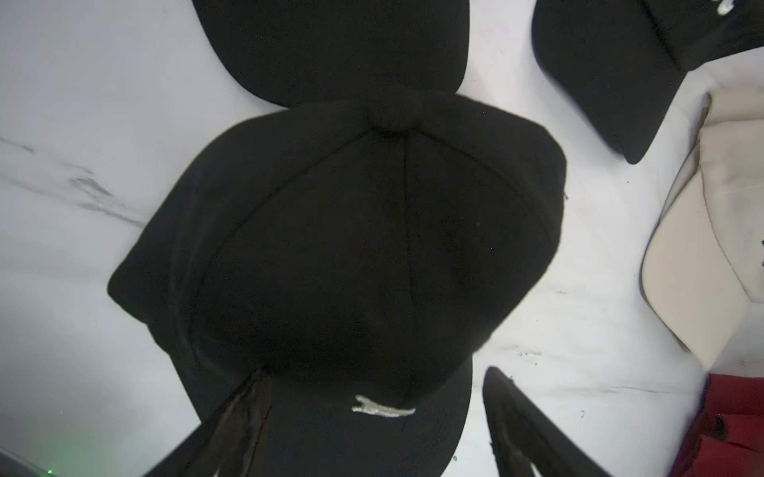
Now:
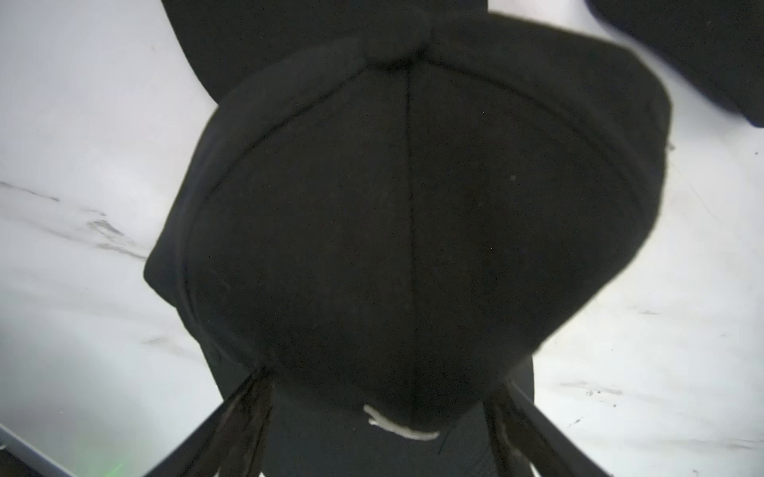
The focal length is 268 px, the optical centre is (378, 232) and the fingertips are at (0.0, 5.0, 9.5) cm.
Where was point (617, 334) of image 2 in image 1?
[540, 309]
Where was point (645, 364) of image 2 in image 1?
[557, 332]
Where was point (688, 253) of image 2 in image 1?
[586, 249]
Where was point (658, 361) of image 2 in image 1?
[565, 329]
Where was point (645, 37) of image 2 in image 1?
[567, 84]
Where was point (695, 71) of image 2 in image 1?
[596, 117]
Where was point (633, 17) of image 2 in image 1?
[562, 70]
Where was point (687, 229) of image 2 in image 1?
[586, 231]
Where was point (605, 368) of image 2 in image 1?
[531, 335]
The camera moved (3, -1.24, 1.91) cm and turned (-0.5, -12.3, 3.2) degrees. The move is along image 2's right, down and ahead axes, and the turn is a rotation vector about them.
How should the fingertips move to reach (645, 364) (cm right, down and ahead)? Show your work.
In image 1: (557, 332)
Lens distortion: small
With the camera's turn undone = (557, 332) rotated by (0.5, 12.3, -3.2) degrees = (662, 335)
Parallax in y = 335 − 364 = -29 px
Pixels from centre = 335 − 232 = 103 px
Depth = (focal length × move down − pixels from centre × move ahead) ÷ parallax = (268 × (-1.24) − 103 × 1.91) ÷ (-29) = (-332.32 − 196.73) ÷ (-29) = -529.05 ÷ (-29) = 18.2 cm
Right of the camera ≈ 18.2 cm
Down from the camera ≈ 8.4 cm
Offset = (right, down, depth) − fingertips = (18.2, 8.4, 18.2) − (0.0, 5.0, 9.5) = (18.2, 3.4, 8.7) cm
Would the fingertips close on that exact spot? no
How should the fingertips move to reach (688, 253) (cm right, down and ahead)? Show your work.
In image 1: (586, 249)
Lens distortion: small
With the camera's turn undone = (586, 249) rotated by (0.5, 12.3, -3.2) degrees = (699, 234)
Parallax in y = 234 − 253 = -19 px
Pixels from centre = 234 − 232 = 2 px
Depth = (focal length × move down − pixels from centre × move ahead) ÷ parallax = (268 × (-1.24) − 2 × 1.91) ÷ (-19) = (-332.32 − 3.82) ÷ (-19) = -336.14 ÷ (-19) = 17.7 cm
Right of the camera = (x − centre x) × depth ÷ focal length = (688 − 378) × 17.7 ÷ 268 = 20.5 cm
Down from the camera = (y − centre y) × depth ÷ focal length = (253 − 232) × 17.7 ÷ 268 = 1.4 cm
Offset = (right, down, depth) − fingertips = (20.5, 1.4, 17.7) − (0.0, 5.0, 9.5) = (20.5, -3.6, 8.2) cm
Would the fingertips close on that exact spot? no
